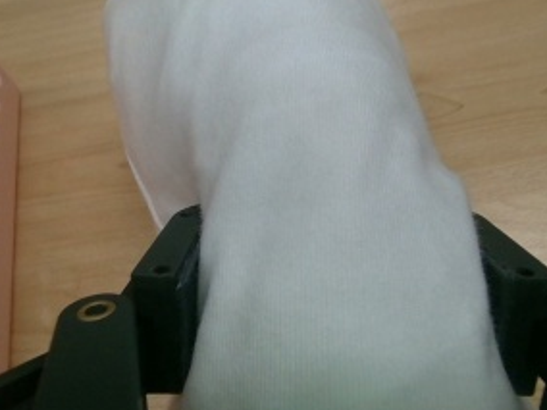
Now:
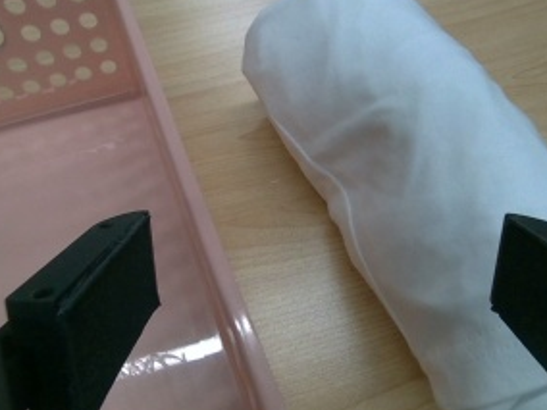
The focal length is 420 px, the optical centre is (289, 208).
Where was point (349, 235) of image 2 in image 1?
hidden
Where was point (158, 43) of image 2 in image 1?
[66, 28]
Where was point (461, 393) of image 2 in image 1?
out of view
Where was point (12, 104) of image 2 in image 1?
out of view
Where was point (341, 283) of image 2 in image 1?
out of view
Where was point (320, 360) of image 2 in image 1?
out of view
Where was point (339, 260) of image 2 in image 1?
hidden
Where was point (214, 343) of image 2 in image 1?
out of view
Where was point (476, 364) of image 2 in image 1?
out of view
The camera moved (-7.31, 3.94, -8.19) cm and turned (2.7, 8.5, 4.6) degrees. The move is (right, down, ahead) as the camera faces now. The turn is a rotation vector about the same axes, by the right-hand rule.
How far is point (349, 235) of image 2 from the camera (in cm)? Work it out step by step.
Same point in image 1: hidden, so can't triangulate
Estimated depth ~ 19.3 cm
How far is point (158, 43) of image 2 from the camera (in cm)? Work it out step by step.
Same point in image 1: (66, 28)
Lens distortion: small
Corrected for the turn = (66, 28) rotated by (-2.7, -8.5, -4.6) degrees = (-31, 57)
Disparity in x = -31 - 158 = -189 px
Pixels from centre = -31 - 289 = -320 px
Depth = (focal length * move right - pixels from centre * move ahead) / disparity = (420 * (-7.31) - (-320) * (-8.19)) / (-189) = (-3070.2 - 2620.8) / (-189) = -5691 / (-189) = 30.1 cm
